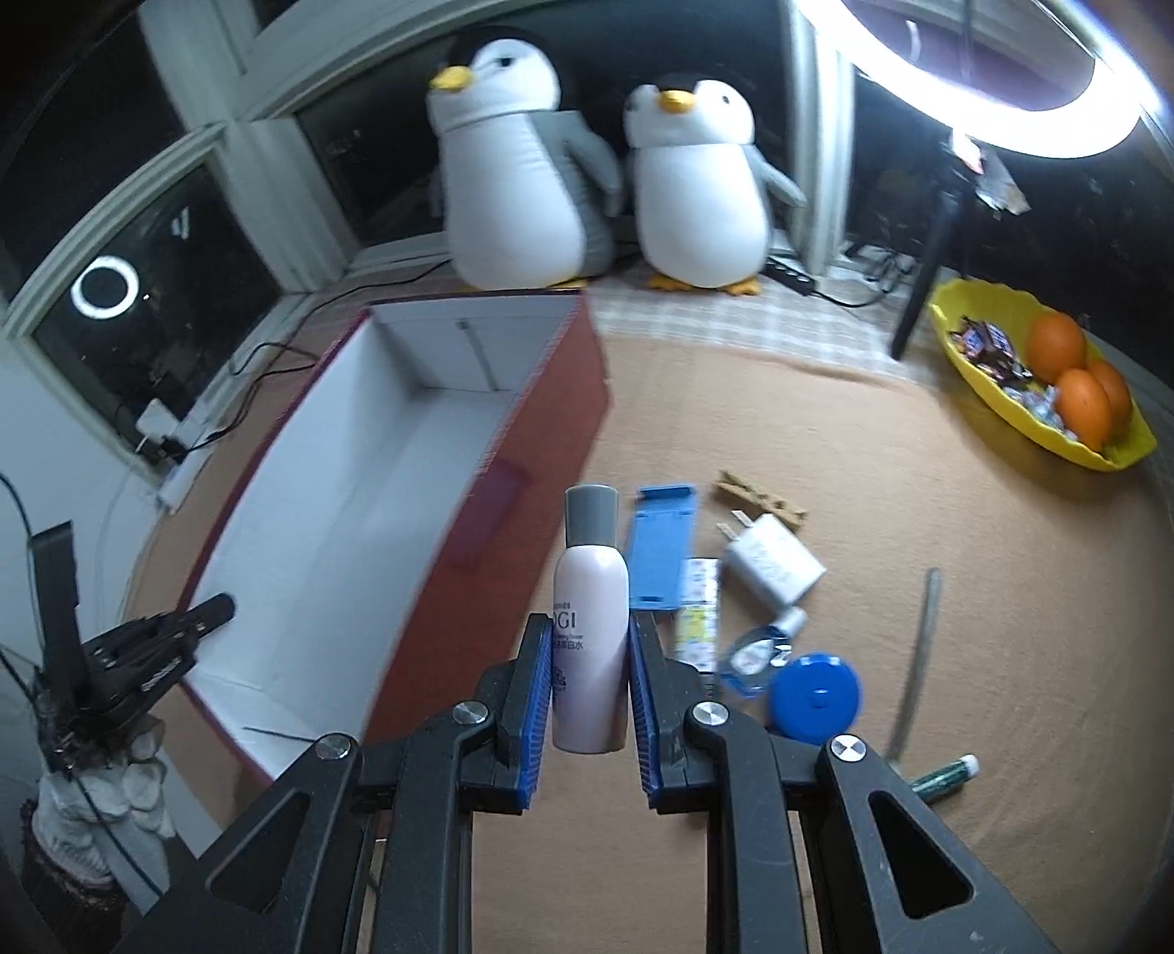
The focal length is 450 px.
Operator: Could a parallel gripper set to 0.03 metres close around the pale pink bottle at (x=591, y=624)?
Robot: Yes
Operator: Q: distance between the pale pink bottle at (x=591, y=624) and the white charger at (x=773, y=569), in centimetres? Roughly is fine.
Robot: The pale pink bottle at (x=591, y=624) and the white charger at (x=773, y=569) are 15 centimetres apart.
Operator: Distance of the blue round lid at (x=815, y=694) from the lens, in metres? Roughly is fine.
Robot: Measured from the camera, the blue round lid at (x=815, y=694) is 0.20 metres away.
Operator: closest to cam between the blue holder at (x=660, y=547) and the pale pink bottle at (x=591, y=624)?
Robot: Between the blue holder at (x=660, y=547) and the pale pink bottle at (x=591, y=624), the one more in the foreground is the pale pink bottle.
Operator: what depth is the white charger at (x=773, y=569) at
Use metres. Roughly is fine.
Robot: In this image, the depth of the white charger at (x=773, y=569) is roughly 0.23 metres.
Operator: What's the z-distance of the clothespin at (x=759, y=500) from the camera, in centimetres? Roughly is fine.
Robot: The distance from the camera to the clothespin at (x=759, y=500) is 26 centimetres.
